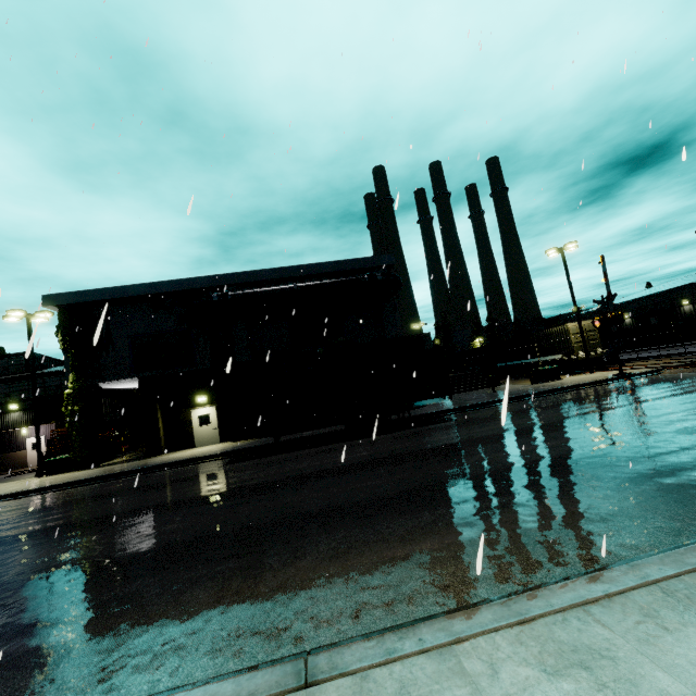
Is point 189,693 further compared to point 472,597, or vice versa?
point 472,597

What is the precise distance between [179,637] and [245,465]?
10612 mm

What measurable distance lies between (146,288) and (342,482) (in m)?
18.8

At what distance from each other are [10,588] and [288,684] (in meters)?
6.80

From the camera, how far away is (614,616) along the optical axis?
2977mm

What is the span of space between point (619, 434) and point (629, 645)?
28.2ft

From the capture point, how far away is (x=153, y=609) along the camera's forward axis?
480 centimetres

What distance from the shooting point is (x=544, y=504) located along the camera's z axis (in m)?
5.99

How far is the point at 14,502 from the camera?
15.0m

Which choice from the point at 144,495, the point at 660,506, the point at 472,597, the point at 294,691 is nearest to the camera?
the point at 294,691

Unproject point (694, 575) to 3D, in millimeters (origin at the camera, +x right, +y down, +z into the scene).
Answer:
(3276, 2155, 3291)

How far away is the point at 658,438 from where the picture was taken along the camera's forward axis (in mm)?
8516

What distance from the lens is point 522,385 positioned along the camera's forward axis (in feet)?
88.1

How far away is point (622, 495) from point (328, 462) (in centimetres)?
845

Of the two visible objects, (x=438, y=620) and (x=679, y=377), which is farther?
(x=679, y=377)

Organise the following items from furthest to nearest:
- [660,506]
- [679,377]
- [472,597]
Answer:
[679,377] > [660,506] > [472,597]

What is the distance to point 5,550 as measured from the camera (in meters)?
8.55

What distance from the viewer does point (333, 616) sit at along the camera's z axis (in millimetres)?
4016

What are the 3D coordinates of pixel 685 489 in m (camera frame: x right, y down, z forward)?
(5.45, 2.29, 5.62)

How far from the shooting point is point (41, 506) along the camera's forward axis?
13.3 m

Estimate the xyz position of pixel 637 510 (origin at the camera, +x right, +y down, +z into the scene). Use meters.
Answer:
(4.35, 2.44, 5.22)

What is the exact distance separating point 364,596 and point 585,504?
4.00 meters

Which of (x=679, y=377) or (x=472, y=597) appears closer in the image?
(x=472, y=597)
